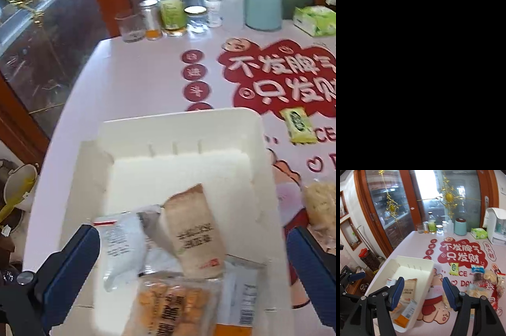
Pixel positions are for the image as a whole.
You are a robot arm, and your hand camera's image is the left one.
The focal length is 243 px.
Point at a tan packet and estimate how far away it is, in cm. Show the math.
Location: (196, 233)
Edge pixels: (172, 243), (216, 227)
Apparent span = √((216 - 172)² + (243 - 227)²) = 47 px
Actual span ≈ 6.0 cm
Distance = focal length · actual span / apparent span = 243 · 6.0 / 47 = 31.0 cm
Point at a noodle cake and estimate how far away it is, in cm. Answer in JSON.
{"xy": [328, 210], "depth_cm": 27.1}
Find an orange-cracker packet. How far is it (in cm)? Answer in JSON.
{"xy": [170, 312], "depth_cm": 21.8}
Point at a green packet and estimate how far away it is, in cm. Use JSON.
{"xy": [300, 125], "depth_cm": 36.8}
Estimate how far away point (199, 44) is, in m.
0.570
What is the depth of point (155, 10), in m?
0.549
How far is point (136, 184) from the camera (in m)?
0.361
